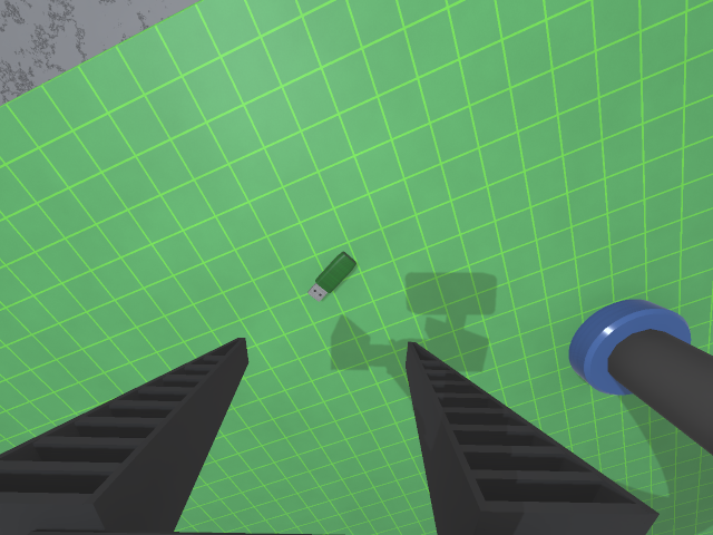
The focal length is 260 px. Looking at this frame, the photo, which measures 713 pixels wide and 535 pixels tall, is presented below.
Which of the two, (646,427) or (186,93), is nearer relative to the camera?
(186,93)

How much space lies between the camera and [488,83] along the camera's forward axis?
6.80 inches

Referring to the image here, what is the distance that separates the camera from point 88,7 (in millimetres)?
798

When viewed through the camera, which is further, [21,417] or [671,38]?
[21,417]

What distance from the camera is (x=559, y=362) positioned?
0.825 ft

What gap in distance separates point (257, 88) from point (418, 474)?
393 millimetres

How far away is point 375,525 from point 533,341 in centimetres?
29.8

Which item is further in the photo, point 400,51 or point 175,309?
point 175,309

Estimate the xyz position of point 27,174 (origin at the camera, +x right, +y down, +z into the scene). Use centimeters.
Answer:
(-22.7, -6.4, 18.2)

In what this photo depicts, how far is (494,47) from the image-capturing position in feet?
0.546

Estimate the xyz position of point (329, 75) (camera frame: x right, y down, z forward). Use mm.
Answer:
(-17, -122, 168)

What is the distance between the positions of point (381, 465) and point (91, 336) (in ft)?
1.004

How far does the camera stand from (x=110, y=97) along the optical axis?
0.169 m

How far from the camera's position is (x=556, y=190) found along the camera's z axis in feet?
0.647

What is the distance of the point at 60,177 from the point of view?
0.183 metres

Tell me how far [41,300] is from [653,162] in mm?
482

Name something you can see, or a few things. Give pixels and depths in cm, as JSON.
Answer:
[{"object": "USB stick", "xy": [332, 275], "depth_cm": 20.4}]

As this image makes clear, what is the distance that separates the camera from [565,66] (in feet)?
0.561
